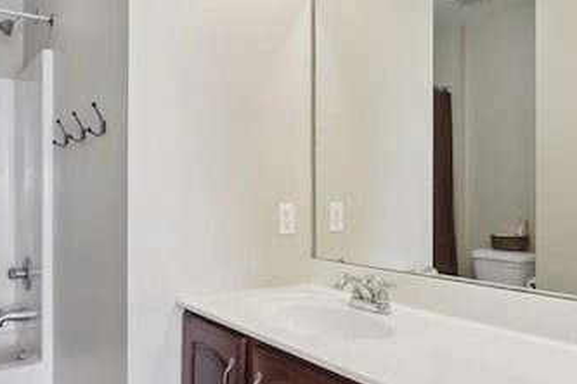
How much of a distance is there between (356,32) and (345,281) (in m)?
0.93

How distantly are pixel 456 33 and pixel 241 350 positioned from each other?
3.77ft

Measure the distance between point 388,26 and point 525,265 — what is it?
93 cm

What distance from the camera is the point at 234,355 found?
1.32 metres

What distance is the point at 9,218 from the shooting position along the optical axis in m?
2.80

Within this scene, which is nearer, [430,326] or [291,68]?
[430,326]

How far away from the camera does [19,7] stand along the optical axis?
9.50ft

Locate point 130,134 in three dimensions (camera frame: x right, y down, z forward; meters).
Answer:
(-0.51, -0.18, 1.51)

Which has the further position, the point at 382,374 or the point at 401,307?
the point at 401,307

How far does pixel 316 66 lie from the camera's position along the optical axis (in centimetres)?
198

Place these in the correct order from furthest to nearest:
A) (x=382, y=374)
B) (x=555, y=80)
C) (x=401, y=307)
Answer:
(x=401, y=307)
(x=555, y=80)
(x=382, y=374)

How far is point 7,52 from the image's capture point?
9.56ft

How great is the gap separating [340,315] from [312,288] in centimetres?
33

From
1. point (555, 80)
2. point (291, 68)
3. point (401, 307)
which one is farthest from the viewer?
point (291, 68)

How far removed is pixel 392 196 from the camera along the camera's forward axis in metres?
1.74

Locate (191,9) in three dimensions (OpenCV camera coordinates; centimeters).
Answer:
(-34, -62, 164)

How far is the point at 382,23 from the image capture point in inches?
69.8

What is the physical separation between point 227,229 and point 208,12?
765mm

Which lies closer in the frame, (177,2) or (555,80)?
(555,80)

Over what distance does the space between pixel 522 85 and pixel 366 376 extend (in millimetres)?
932

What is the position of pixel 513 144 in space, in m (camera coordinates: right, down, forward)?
(0.63, -0.13, 1.41)

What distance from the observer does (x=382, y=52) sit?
5.85 ft

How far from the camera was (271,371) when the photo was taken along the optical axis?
1204 mm
